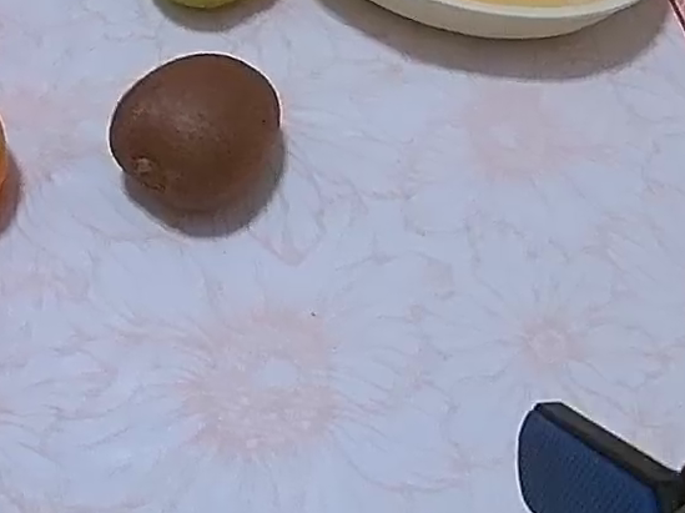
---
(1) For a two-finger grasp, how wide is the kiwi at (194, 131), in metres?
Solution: around 0.05 metres
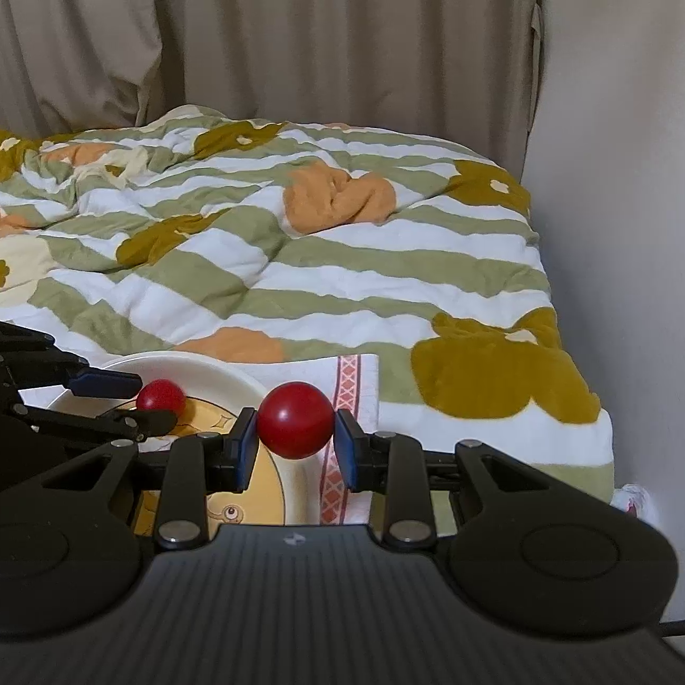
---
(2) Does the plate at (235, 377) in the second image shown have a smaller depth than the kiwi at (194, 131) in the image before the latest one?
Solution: yes
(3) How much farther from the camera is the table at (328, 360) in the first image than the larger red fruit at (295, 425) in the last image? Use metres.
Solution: 0.16 metres
